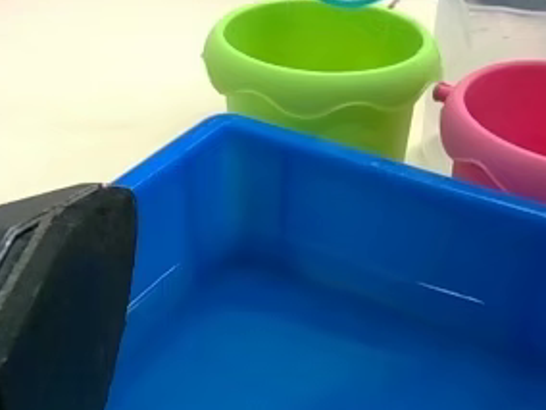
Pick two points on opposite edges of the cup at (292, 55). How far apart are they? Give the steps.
Real size ≈ 10.6 cm
Opposite edges: (211, 31), (422, 93)
Apparent size = √((422 − 211)² + (93 − 31)²) = 220 px
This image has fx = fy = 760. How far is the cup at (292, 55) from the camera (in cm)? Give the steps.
Distance from the camera = focal length × real size / apparent size = 760 × 10.6 / 220 = 36.6 cm
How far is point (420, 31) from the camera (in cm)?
39.3
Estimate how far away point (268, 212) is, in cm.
32.8
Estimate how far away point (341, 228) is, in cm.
31.6
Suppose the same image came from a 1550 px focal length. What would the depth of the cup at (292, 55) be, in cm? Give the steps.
Distance from the camera = focal length × real size / apparent size = 1550 × 10.6 / 220 = 74.7 cm
